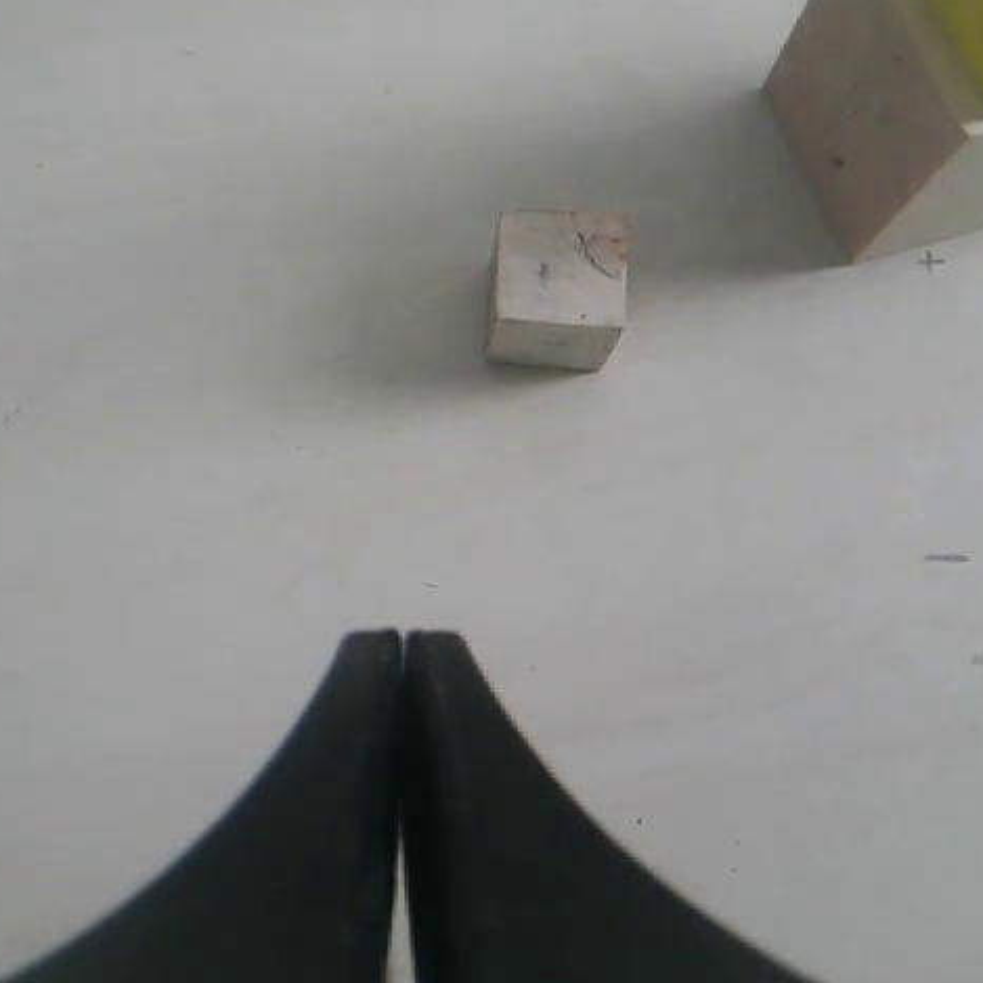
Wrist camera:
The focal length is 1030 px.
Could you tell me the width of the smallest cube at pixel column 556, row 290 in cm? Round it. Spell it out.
Four centimetres.

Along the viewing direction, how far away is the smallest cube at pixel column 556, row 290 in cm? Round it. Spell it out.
Thirty-two centimetres.

